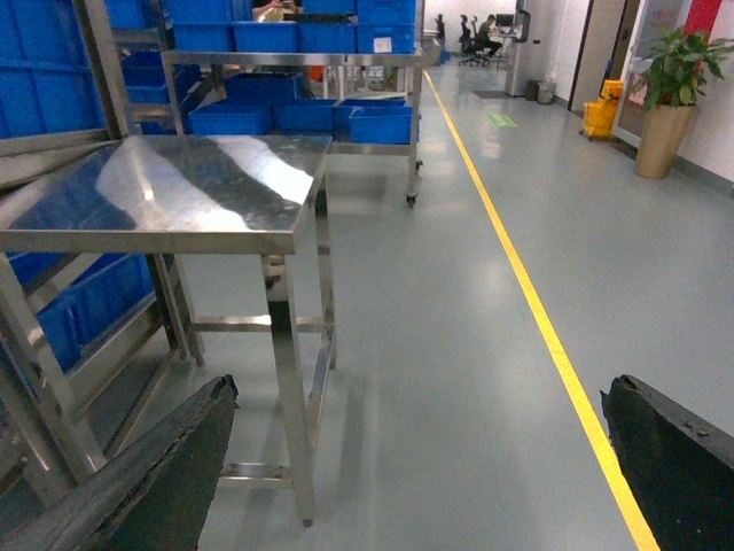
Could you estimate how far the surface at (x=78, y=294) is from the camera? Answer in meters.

Roughly 1.210 m.

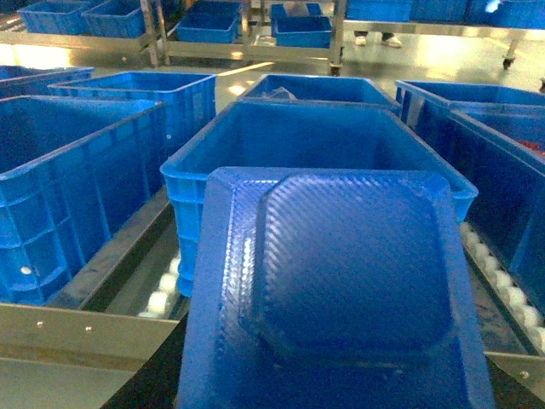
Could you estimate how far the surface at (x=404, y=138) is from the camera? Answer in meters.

Roughly 0.551 m.

